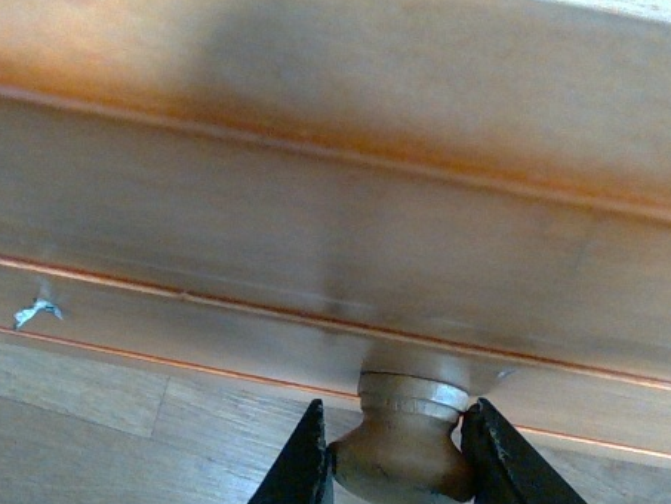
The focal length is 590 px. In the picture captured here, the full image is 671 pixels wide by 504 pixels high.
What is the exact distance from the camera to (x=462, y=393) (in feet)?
0.308

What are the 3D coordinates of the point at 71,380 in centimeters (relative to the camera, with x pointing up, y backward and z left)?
(-9.2, -41.5, 18.8)

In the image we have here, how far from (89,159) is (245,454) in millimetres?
370

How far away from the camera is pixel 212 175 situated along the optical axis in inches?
2.51

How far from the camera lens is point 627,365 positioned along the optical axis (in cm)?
8.1

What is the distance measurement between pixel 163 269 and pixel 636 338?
62 mm

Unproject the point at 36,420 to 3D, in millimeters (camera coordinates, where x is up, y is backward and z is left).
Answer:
(-118, -406, 210)

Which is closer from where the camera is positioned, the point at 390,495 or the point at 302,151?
the point at 302,151

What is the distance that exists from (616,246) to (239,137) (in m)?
0.042

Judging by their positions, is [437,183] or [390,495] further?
[390,495]

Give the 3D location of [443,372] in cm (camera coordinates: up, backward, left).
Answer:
(-1.9, -9.0, -1.7)

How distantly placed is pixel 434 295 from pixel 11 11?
0.054 m

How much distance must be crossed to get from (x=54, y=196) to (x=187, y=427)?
366 mm

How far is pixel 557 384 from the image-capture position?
9.0 centimetres

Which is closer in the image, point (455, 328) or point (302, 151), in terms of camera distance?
point (302, 151)

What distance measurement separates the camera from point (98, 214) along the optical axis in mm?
72

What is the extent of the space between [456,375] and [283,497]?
1.31 inches

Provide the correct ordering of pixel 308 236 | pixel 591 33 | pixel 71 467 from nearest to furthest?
pixel 591 33
pixel 308 236
pixel 71 467

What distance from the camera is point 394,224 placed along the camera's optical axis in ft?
0.220

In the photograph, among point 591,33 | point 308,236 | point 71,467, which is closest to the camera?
point 591,33

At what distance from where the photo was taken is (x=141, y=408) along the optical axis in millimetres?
410

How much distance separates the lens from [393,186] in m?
0.062

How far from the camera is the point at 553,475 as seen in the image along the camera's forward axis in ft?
0.252
